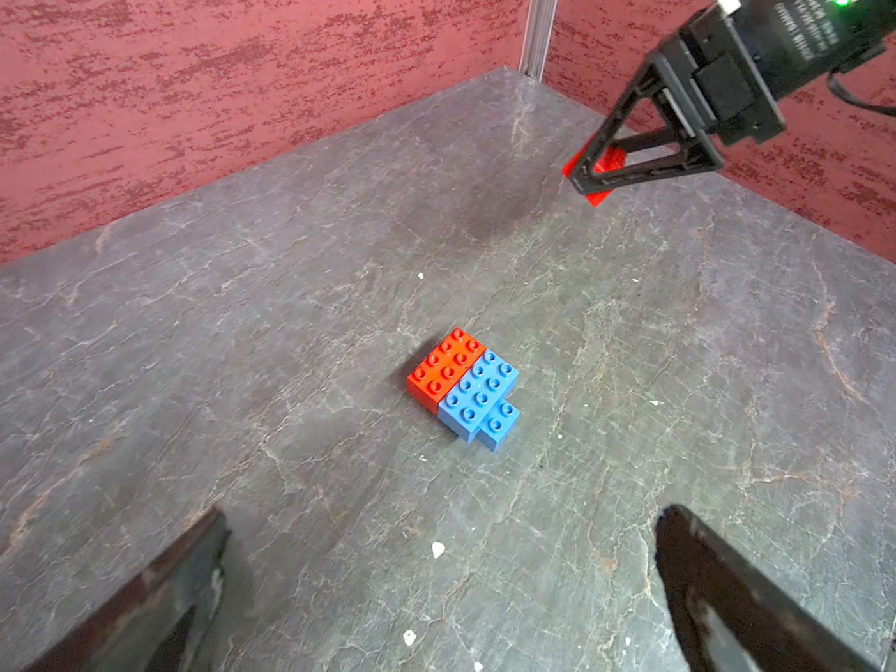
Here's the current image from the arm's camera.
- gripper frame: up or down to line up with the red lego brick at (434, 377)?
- down
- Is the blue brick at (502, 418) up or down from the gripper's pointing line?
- down
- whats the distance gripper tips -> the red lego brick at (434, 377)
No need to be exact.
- 0.24 m
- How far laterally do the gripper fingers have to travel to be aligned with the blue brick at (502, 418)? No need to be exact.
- 0.05 m to the right
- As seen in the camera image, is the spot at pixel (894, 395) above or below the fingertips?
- above
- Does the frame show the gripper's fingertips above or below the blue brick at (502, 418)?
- below
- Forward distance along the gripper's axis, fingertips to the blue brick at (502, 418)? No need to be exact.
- 0.19 m
